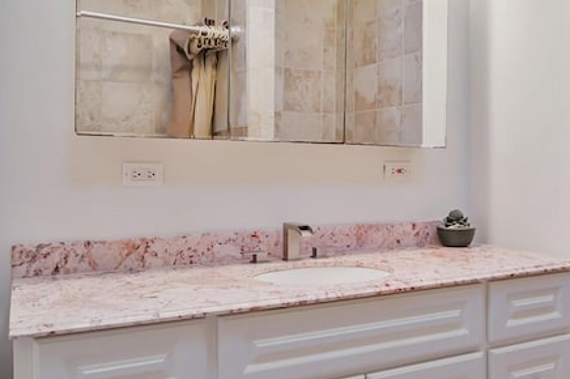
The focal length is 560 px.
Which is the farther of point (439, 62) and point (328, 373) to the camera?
point (439, 62)

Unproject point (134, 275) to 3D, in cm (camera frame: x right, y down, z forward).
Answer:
(-42, 24, 161)

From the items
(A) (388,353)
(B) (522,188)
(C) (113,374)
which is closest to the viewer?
(C) (113,374)

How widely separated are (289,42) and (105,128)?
650mm

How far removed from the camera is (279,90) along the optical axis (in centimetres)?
183

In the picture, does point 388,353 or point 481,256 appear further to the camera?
point 481,256

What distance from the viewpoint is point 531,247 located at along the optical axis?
6.47 feet

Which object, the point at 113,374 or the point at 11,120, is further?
the point at 11,120

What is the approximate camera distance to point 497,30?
208cm

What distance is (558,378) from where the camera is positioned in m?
1.68

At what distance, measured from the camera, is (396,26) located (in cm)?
199

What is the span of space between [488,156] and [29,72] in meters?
1.61

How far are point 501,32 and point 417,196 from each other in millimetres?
702

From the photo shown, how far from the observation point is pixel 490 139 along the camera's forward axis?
6.96 feet

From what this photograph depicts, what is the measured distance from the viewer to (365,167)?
6.71 feet

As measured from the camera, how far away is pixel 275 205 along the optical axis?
1896 mm

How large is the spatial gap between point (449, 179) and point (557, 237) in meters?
0.47

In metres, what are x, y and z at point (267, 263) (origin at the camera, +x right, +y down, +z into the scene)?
(-0.05, 0.24, 1.80)

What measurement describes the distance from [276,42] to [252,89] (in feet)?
0.60

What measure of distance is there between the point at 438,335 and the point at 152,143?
1.00 metres

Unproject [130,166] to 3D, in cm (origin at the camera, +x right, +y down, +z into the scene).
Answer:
(-46, -7, 170)

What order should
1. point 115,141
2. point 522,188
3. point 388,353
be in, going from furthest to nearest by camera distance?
point 522,188 > point 115,141 > point 388,353

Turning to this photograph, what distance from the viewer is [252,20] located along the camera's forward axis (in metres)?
1.78
